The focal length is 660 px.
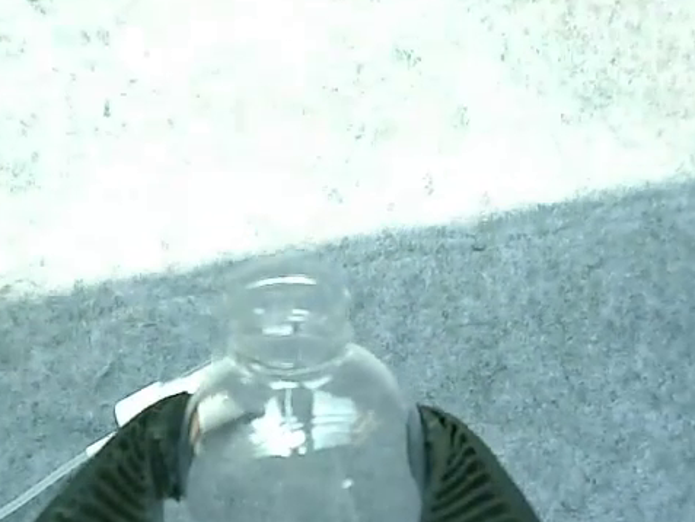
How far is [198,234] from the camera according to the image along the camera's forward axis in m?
0.245

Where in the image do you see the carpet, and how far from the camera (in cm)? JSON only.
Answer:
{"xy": [598, 325], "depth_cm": 26.9}

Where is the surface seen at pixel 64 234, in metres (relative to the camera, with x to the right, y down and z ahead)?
(-0.103, -0.010, 0.237)

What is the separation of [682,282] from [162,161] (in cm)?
21.3

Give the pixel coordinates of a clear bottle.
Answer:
[292, 506]

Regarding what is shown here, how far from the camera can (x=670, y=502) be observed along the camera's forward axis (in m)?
0.270

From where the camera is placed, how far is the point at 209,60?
0.250 m

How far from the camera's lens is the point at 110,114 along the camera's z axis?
0.243 meters

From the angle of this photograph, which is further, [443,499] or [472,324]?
[472,324]

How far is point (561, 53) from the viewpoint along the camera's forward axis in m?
0.272

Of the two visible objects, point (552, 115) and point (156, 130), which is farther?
point (552, 115)

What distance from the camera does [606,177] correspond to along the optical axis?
27.2cm

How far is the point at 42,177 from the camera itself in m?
0.237

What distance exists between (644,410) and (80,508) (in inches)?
9.53

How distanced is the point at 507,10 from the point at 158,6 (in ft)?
0.444

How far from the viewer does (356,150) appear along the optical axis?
0.842ft

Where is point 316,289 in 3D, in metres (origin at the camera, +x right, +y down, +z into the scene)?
(-0.012, 0.011, 0.250)

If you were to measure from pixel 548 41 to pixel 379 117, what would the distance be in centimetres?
7.6

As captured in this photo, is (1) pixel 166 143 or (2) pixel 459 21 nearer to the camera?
(1) pixel 166 143
